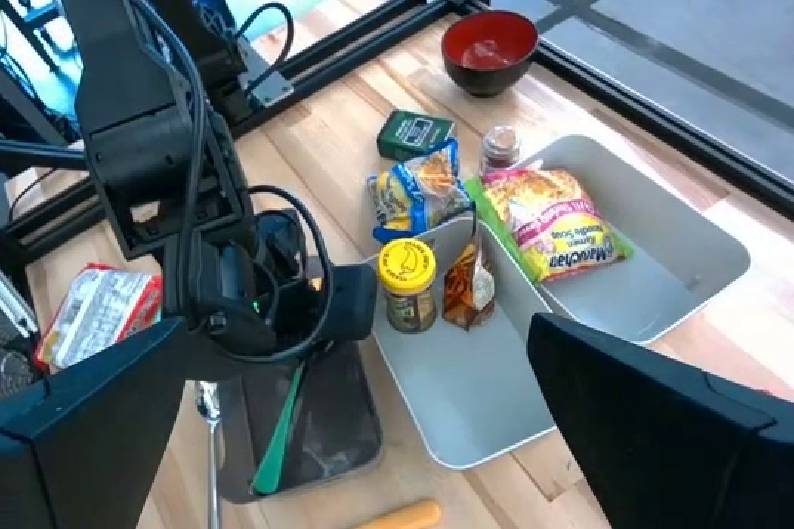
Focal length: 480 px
Q1. Discarding the one that sits higher in the picture, which of the teal handle or the yellow-lidded jar is kept?
A1. The teal handle

Q2. What sign is the teal handle's horizontal offset from centre if leftward counts as positive, negative or positive?
A2. Positive

Q3. When the teal handle is pulled away from the yellow-lidded jar, which side of the teal handle goes last, left or right?
A3. Right

